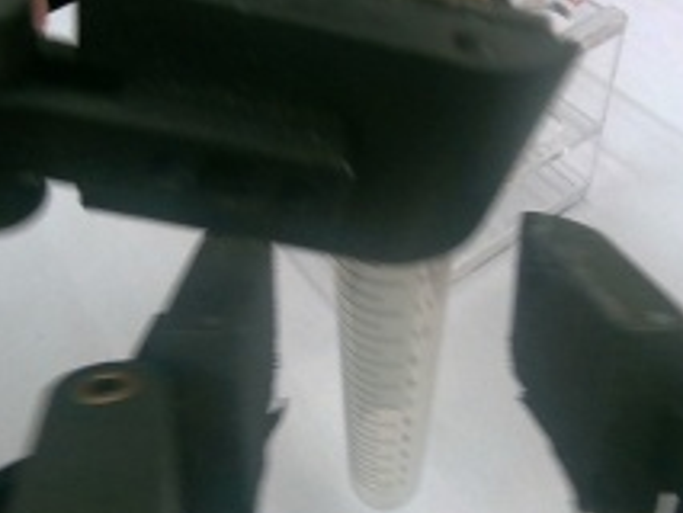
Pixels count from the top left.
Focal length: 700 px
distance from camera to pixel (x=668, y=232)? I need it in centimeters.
Looks like 22.8cm.

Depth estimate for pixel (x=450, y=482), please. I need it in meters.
Somewhere near 0.188m.

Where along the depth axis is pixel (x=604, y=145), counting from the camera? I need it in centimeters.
Pixel (x=604, y=145) sits about 25.5cm away.

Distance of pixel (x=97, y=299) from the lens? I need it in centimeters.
Pixel (x=97, y=299) sits about 24.0cm away.

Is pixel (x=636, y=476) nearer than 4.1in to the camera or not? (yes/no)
yes

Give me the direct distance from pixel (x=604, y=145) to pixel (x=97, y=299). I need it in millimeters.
Around 189mm, point to point.

